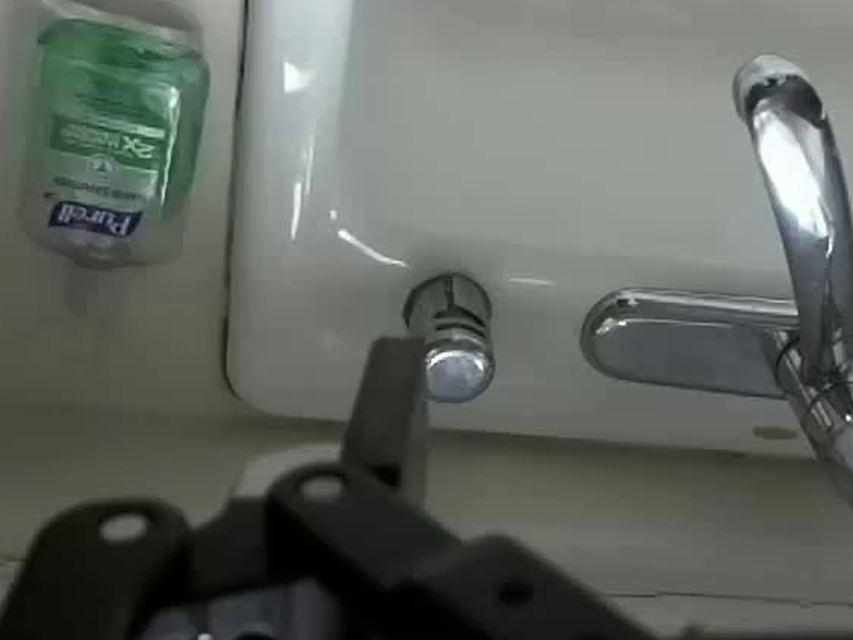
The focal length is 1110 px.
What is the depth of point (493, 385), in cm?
60.9
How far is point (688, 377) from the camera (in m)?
0.61
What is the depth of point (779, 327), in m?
0.60
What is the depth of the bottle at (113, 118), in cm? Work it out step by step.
Physical size ≈ 11.4 cm
Endpoints: (91, 267), (128, 19)
Size in pixels = sqrt((128 - 91)^2 + (267 - 19)^2) = 251 px
Distance from the camera = focal length * physical size / size in pixels = 1110 * 11.4 / 251 = 50.4 cm
